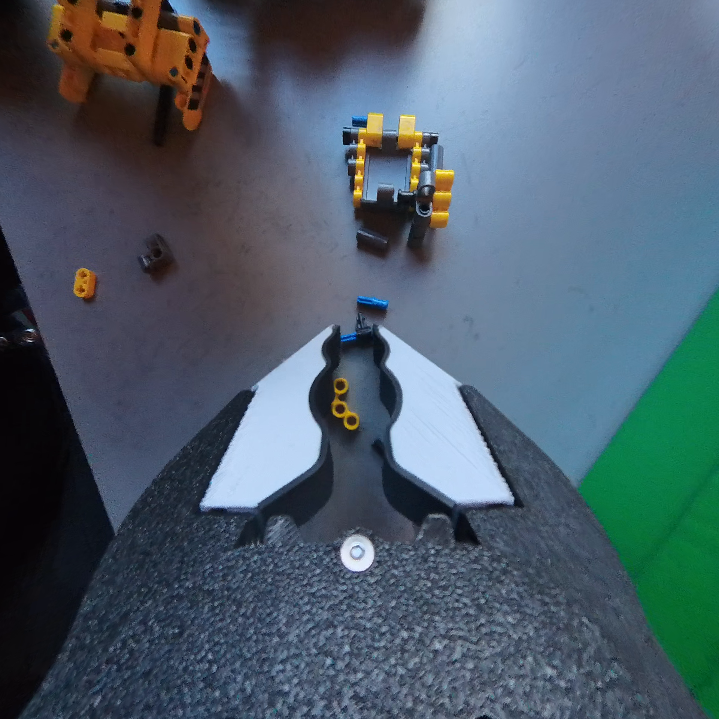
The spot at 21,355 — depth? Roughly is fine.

0.25 m

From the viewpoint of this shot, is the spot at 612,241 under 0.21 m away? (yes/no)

Yes

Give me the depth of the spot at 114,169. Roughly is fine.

0.17 m

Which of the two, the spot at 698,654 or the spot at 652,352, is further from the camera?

The spot at 652,352

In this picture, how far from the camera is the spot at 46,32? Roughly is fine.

0.17 m

